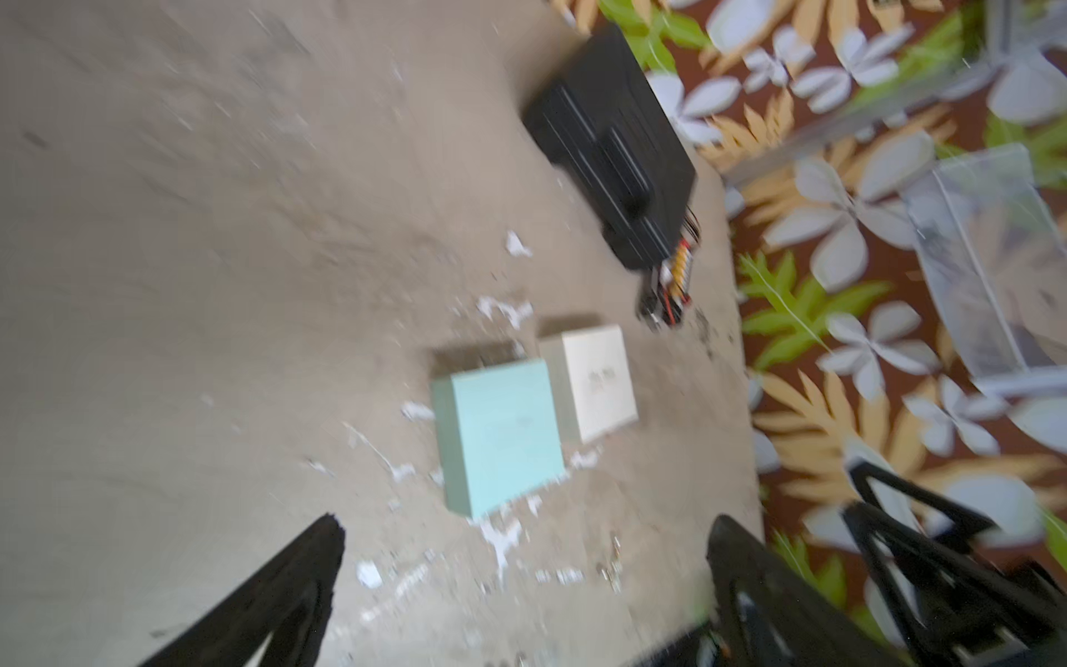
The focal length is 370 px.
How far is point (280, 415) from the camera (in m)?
0.221
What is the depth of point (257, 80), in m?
0.241
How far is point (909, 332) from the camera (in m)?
0.586
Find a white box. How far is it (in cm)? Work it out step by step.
Location: (583, 355)
Endpoints: (577, 330), (604, 433)
Span in pixels = √((604 − 577)² + (433 − 330)²) = 106 px
Physical span ≈ 9.5 cm
Distance from the camera = focal length × physical span / span in pixels = 370 × 9.5 / 106 = 33.2 cm
